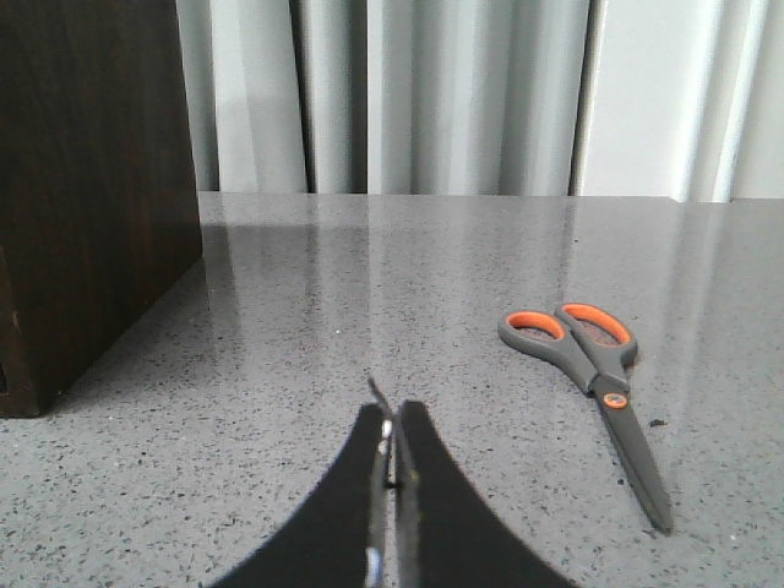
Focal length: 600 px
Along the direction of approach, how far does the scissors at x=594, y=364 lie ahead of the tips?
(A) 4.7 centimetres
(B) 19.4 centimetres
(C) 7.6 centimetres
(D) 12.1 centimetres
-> (B) 19.4 centimetres
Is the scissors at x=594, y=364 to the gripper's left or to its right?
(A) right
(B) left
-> (A) right
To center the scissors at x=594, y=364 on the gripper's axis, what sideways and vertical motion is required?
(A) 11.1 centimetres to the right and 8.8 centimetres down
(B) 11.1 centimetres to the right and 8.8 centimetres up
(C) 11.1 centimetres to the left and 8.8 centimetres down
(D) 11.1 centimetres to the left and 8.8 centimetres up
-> (A) 11.1 centimetres to the right and 8.8 centimetres down
